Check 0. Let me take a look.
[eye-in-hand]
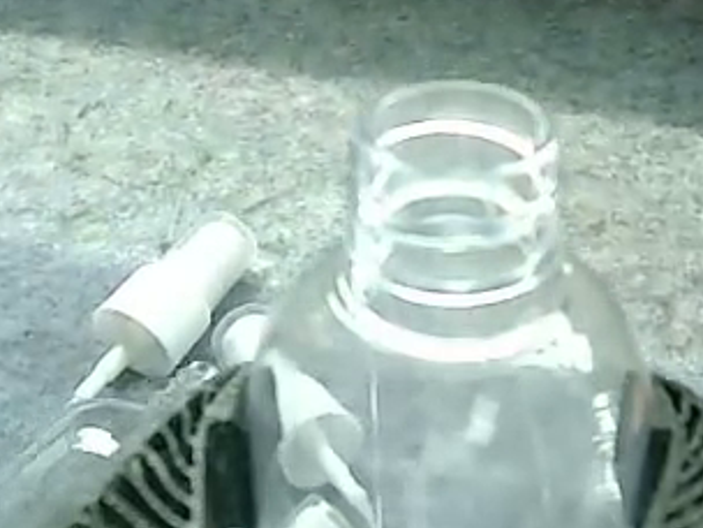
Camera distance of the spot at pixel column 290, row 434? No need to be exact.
110 mm.
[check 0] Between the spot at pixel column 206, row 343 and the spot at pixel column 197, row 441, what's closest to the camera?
The spot at pixel column 197, row 441.
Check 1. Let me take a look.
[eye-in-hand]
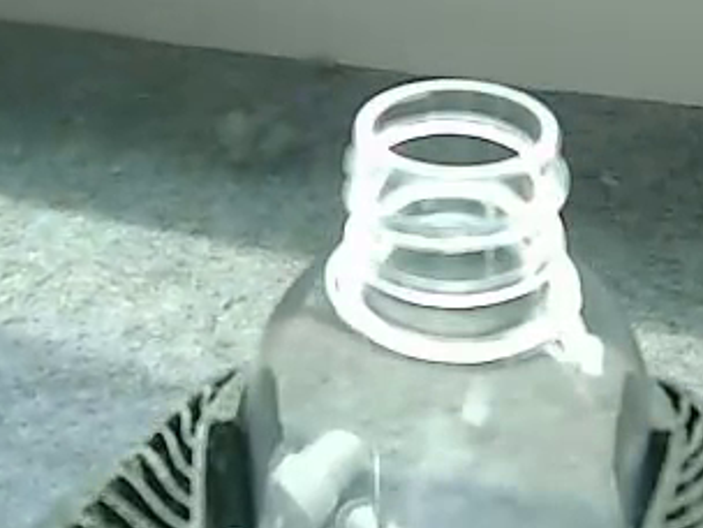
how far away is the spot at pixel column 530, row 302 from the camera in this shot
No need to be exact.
106 mm.
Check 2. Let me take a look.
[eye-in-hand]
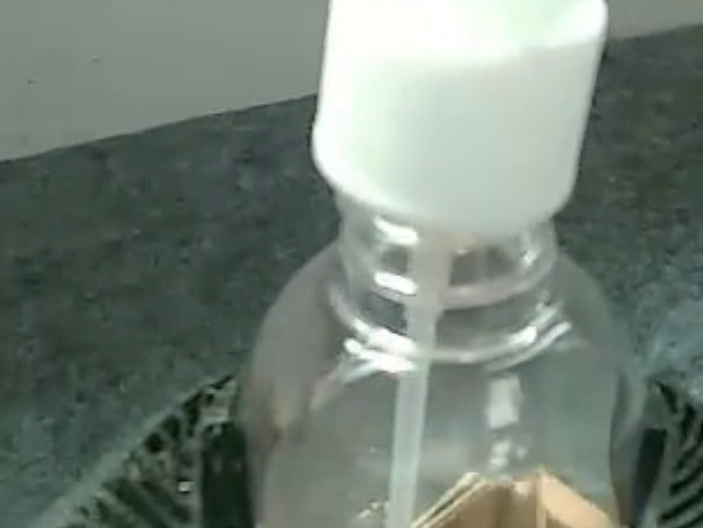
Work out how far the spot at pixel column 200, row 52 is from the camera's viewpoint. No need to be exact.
281 mm.
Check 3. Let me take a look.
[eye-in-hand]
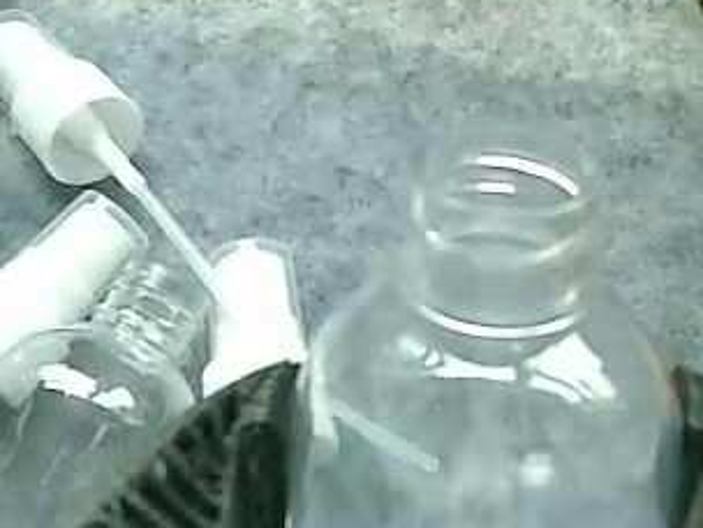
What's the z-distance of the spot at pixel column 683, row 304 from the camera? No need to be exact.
213 mm.
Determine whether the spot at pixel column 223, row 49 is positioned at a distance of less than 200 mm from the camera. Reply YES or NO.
NO.
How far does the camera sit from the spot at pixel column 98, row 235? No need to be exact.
213 mm.
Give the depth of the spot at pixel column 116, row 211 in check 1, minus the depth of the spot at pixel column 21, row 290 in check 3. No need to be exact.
224 mm.
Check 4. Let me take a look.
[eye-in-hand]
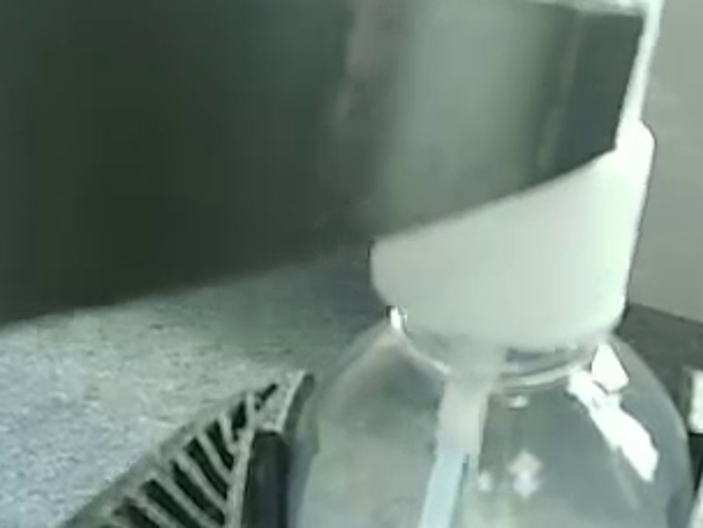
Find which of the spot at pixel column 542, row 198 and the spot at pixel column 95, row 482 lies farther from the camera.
The spot at pixel column 95, row 482.
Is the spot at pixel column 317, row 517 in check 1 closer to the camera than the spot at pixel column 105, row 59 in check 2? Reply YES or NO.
YES.
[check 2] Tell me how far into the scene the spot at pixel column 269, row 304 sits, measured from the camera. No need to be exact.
247 mm.
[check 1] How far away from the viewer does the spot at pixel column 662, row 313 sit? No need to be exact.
346 mm.
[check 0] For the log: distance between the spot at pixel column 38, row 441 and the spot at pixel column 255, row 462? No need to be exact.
152 mm.
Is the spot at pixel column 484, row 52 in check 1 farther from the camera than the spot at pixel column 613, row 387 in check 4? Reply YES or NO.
YES.
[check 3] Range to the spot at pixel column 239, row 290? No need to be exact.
203 mm.
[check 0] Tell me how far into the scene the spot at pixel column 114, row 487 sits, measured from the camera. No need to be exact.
100 mm.
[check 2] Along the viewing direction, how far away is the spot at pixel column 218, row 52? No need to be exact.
283 mm.
